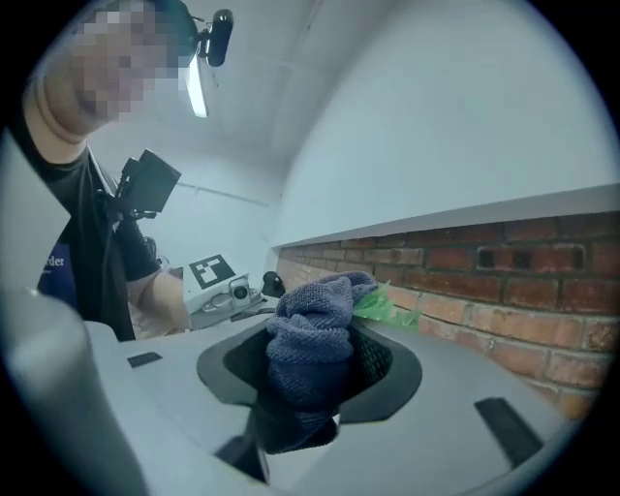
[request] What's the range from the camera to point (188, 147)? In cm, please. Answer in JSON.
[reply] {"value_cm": 199.8}
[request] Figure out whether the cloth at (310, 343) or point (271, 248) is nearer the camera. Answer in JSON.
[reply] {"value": "cloth at (310, 343)"}
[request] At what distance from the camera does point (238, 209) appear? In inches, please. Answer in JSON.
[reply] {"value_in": 92.0}
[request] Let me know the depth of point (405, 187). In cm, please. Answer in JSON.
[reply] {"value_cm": 27.0}
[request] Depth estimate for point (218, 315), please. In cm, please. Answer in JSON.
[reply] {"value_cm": 16.9}
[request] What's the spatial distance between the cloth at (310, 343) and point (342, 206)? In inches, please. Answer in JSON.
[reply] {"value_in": 19.6}
